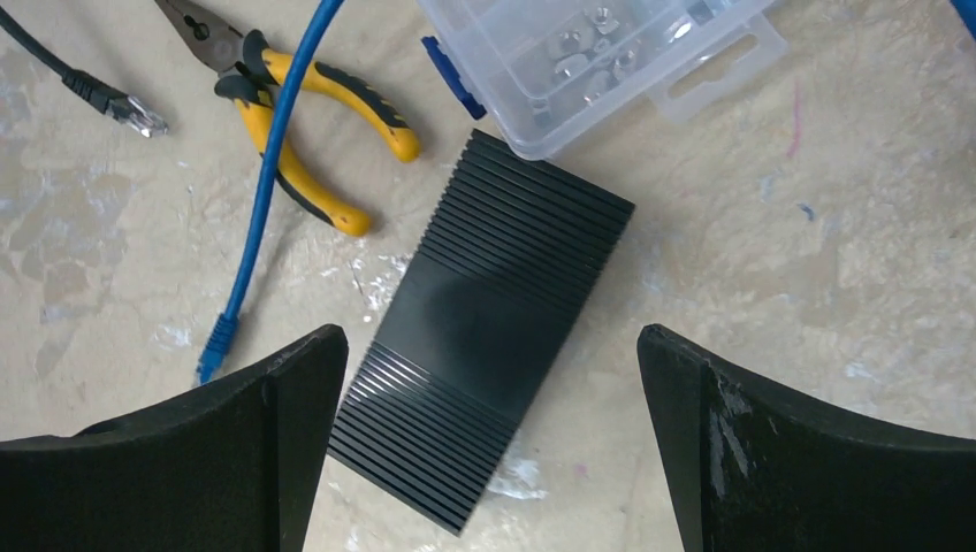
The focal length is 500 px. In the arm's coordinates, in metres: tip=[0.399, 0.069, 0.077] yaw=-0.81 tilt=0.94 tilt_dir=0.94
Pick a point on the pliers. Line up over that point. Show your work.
Pliers: pixel (249, 66)
Spot straight below the gripper: (514, 365)
Gap right in the picture ≈ -0.115 m
Gap up in the picture ≈ 0.126 m
Picture right, in the arm's axes = (cos(yaw), sin(yaw)) = (cos(-0.81), sin(-0.81)) = (0.689, -0.724)
Picture up, in the arm's axes = (-sin(yaw), cos(yaw)) = (0.724, 0.689)
Move = gap right · picture right + gap up · picture up = -0.115 · (0.689, -0.724) + 0.126 · (0.724, 0.689) = (0.012, 0.170) m
Target = tip + move = (0.399, 0.069) + (0.012, 0.170) = (0.411, 0.239) m
Length of the move = √(0.012² + 0.170²) = 0.170 m
Lined up before moving (within 0.02 m)? 0.170 ≥ 0.02, so no
